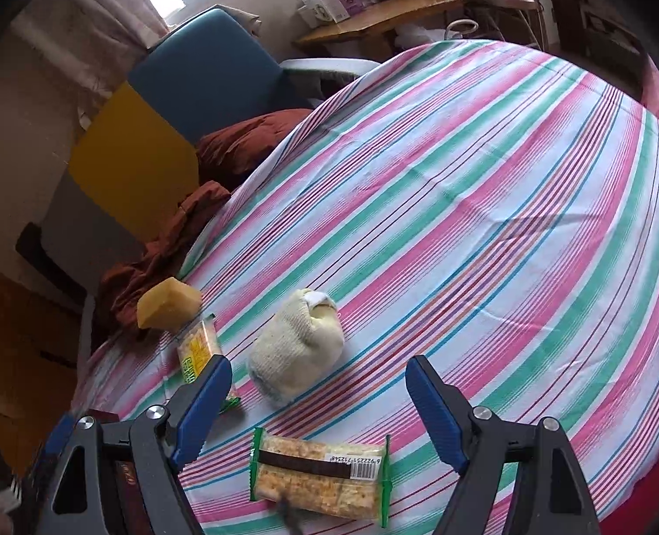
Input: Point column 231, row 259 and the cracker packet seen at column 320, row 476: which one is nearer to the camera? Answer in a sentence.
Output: Looking at point column 231, row 259 and the cracker packet seen at column 320, row 476, what sits nearer the lens is the cracker packet seen at column 320, row 476.
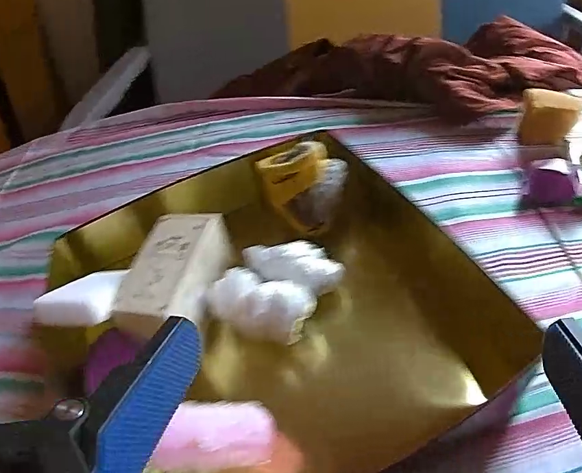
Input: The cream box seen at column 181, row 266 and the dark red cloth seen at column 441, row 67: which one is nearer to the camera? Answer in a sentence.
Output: Looking at the cream box seen at column 181, row 266 and the dark red cloth seen at column 441, row 67, what sits nearer the lens is the cream box.
